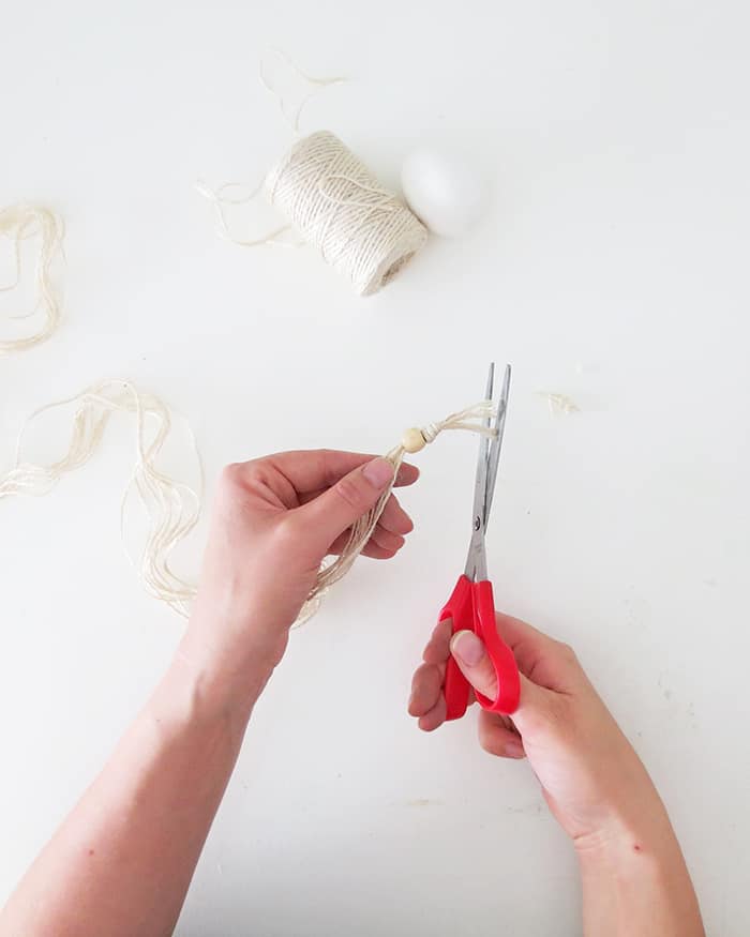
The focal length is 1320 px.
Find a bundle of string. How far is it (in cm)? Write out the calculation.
Position in the image: (330, 201)
Endpoints: (261, 81), (399, 270)
Apparent span = sqrt((399 - 261)**2 + (270 - 81)**2) = 234 px
Actual span ~ 14.0 cm
Distance = focal length * actual span / apparent span = 1320 * 14.0 / 234 = 79.0 cm
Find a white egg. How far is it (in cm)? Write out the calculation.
Position in the image: (444, 190)
Endpoints: (408, 154), (474, 222)
Apparent span = sqrt((474 - 408)**2 + (222 - 154)**2) = 95 px
Actual span ~ 5.7 cm
Distance = focal length * actual span / apparent span = 1320 * 5.7 / 95 = 79.2 cm
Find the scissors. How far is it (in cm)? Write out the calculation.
Position in the image: (478, 583)
Endpoints: (478, 701), (491, 364)
Apparent span = sqrt((491 - 478)**2 + (701 - 364)**2) = 337 px
Actual span ~ 19.2 cm
Distance = focal length * actual span / apparent span = 1320 * 19.2 / 337 = 75.2 cm
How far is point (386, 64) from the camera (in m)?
0.848
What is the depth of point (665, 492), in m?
0.805
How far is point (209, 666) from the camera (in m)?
0.717
